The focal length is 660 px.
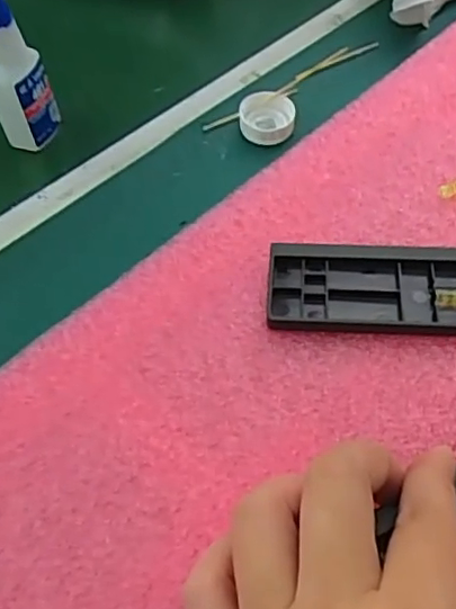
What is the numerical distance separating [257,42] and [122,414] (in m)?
0.373

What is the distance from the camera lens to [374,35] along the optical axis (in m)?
0.417

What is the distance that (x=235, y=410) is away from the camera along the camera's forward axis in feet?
0.847

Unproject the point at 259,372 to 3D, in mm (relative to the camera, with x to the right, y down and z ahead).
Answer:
(13, 27, 267)

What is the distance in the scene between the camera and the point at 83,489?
0.792ft

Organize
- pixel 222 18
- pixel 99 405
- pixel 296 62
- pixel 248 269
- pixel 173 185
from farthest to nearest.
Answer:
pixel 222 18
pixel 296 62
pixel 173 185
pixel 248 269
pixel 99 405

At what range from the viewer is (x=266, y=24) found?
1.686 ft

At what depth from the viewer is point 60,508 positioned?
238 mm

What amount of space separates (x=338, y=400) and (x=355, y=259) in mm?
66

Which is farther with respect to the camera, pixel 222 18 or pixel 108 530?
pixel 222 18

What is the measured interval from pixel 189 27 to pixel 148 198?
0.754ft

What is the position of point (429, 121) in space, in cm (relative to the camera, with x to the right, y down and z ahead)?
(10.6, -9.6, 34.8)

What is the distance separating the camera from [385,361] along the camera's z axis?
0.267 m

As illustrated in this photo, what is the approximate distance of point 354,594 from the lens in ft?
0.558

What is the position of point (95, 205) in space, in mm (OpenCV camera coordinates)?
(-69, -52, 349)

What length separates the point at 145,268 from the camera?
11.81 inches

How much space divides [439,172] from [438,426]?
0.452 ft

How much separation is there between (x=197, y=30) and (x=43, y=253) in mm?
273

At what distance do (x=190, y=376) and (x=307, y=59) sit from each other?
0.230 metres

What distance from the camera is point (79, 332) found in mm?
282

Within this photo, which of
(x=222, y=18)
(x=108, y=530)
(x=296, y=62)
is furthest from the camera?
(x=222, y=18)

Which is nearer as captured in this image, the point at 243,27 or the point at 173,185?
the point at 173,185

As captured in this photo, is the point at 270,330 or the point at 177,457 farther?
the point at 270,330
